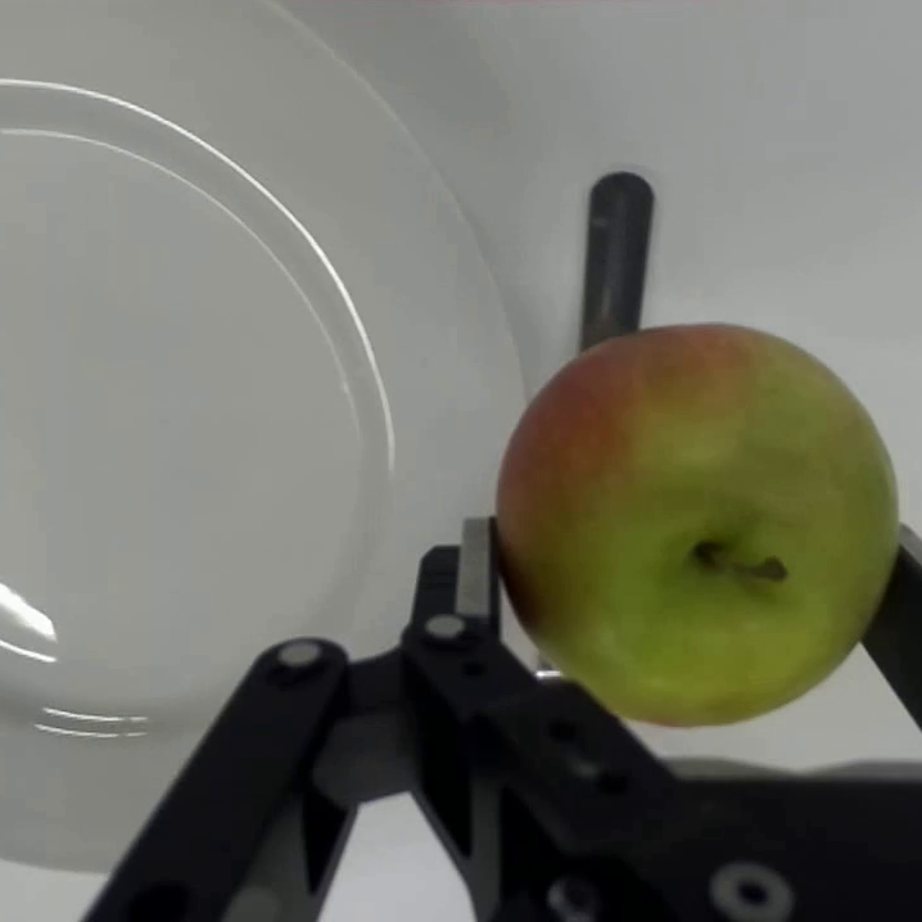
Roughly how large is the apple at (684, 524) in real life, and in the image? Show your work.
Actual span ≈ 6.5 cm
Endpoints: (497, 532), (896, 517)
Span in the image = √((896 − 497)² + (532 − 517)²) = 399 px
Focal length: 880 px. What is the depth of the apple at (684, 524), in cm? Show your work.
Depth = focal length × actual span ÷ span in the image = 880 × 6.5 ÷ 399 = 14.3 cm
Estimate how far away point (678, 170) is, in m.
0.223
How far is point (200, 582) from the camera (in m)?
0.256
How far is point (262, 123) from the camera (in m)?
0.208
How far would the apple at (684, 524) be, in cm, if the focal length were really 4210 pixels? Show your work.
Depth = focal length × actual span ÷ span in the image = 4210 × 6.5 ÷ 399 = 68.6 cm
